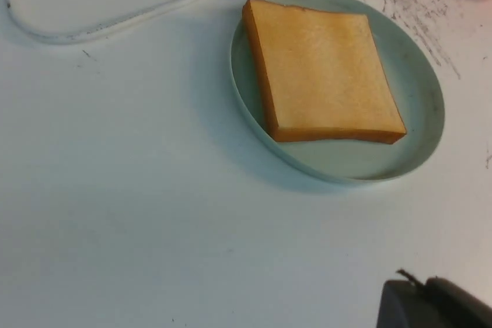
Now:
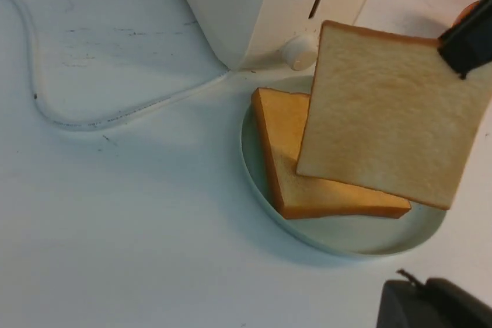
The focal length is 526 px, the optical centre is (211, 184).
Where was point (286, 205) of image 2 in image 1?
[280, 126]
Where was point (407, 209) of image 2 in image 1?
[402, 134]
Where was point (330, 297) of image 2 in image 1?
[322, 223]
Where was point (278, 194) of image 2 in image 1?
[272, 115]
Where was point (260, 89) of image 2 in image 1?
[251, 1]
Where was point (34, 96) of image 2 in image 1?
[7, 5]
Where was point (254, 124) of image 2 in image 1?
[246, 40]
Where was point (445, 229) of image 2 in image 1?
[438, 154]
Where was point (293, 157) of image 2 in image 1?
[289, 75]
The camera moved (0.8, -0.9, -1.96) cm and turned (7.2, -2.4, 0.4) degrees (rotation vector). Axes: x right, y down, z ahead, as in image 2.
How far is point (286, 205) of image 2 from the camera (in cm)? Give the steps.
Same point in image 1: (280, 126)
Lens distortion: small
With the camera's turn undone = (280, 126) rotated by (-7.2, 2.4, -0.4) degrees = (302, 192)
Parallax in x = 302 - 286 = 16 px
Pixels from centre = 302 - 211 = 91 px
Depth = (focal length · move right - pixels from centre · move ahead) / parallax = (526 · 0.8 - 91 · (-1.96)) / 16 = (420.8 - (-178.36)) / 16 = 599.16 / 16 = 37.4 cm
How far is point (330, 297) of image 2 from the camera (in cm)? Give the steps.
Same point in image 1: (322, 223)
Lens distortion: small
With the camera's turn undone = (322, 223) rotated by (-7.2, 2.4, -0.4) degrees = (348, 290)
Parallax in x = 348 - 330 = 18 px
Pixels from centre = 348 - 211 = 137 px
Depth = (focal length · move right - pixels from centre · move ahead) / parallax = (526 · 0.8 - 137 · (-1.96)) / 18 = (420.8 - (-268.52)) / 18 = 689.32 / 18 = 38.3 cm
